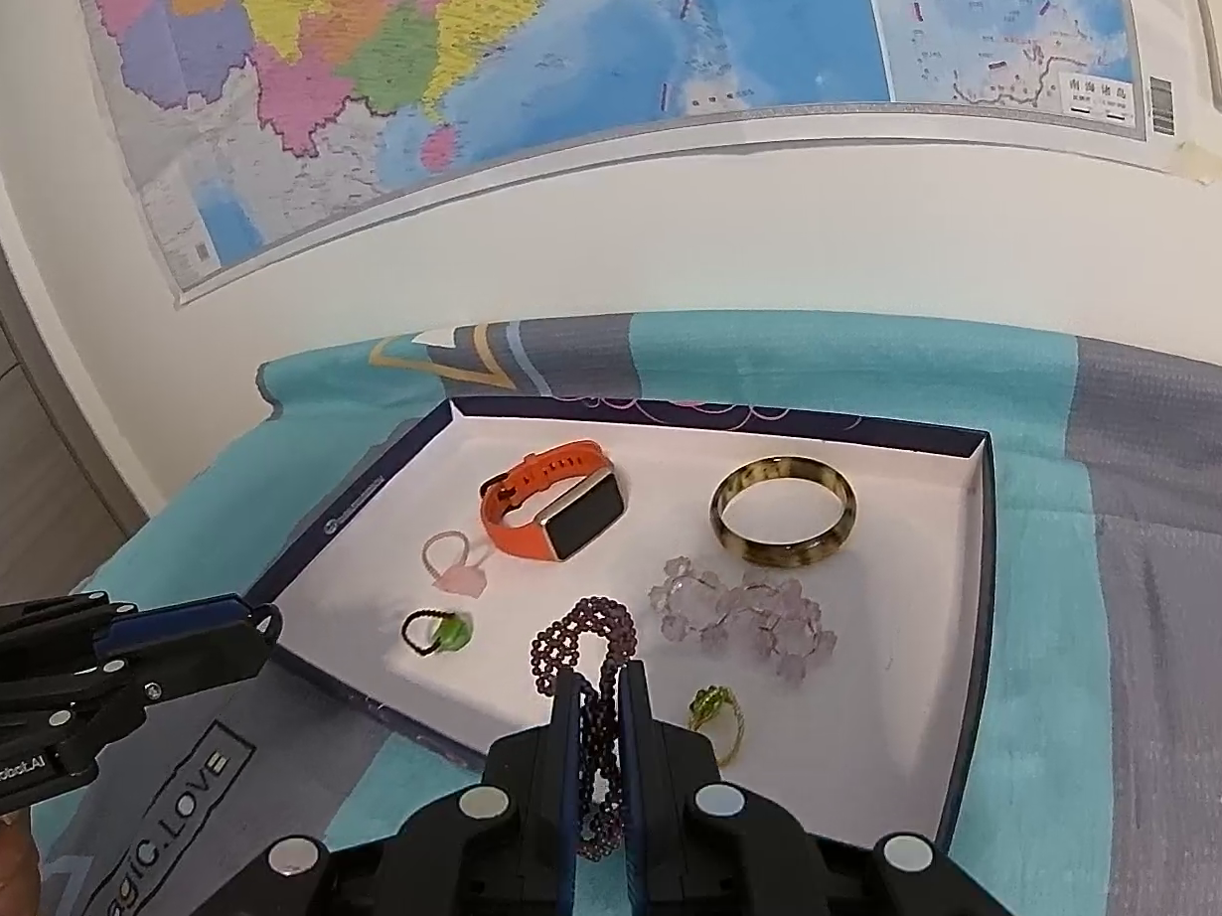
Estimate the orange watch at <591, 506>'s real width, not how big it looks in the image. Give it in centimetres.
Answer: approx. 6.2 centimetres
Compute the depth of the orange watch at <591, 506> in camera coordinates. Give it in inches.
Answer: approx. 10.3 inches
